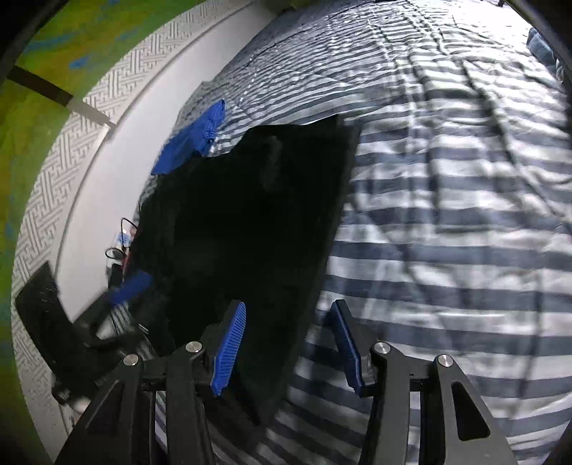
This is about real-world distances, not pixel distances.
How far do you reckon pixel (153, 133) is from pixel (251, 207)? Reply in plain English.
roughly 68.6 centimetres

How far do you reckon pixel (388, 98) is from pixel (329, 304)? Reply in plain English.
roughly 17.4 centimetres

How far do you reckon pixel (257, 270) is from pixel (252, 258)? Reply in plain English.
roughly 1.1 centimetres

Need depth of pixel (251, 207) from the camera. Reply in plain English.
I'd say 17.7 centimetres.

I want to know how far pixel (388, 98) is from the camera. Reply in plain English.
Roughly 14.2 centimetres from the viewpoint.

Tell me which of pixel (356, 65) and pixel (257, 270) sits nearer to the lens. Reply in plain English.
Pixel (257, 270), by the look of it.

